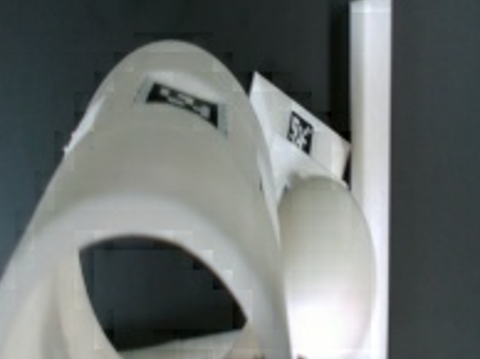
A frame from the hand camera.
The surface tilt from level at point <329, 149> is 7 deg.
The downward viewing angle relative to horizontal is 79 deg.
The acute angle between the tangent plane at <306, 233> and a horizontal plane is 48 deg.
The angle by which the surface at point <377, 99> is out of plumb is 89 deg.
